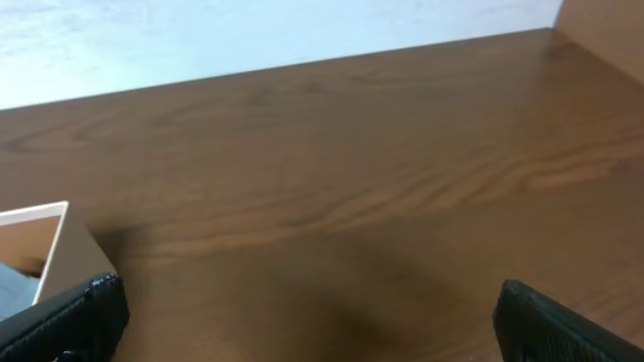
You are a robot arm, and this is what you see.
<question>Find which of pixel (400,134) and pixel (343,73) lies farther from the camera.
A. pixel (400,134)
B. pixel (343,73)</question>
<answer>B</answer>
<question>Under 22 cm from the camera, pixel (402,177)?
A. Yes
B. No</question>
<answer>B</answer>
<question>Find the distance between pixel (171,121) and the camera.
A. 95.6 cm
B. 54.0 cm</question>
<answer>B</answer>
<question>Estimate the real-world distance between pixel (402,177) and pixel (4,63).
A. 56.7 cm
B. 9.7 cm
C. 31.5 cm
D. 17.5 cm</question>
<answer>A</answer>
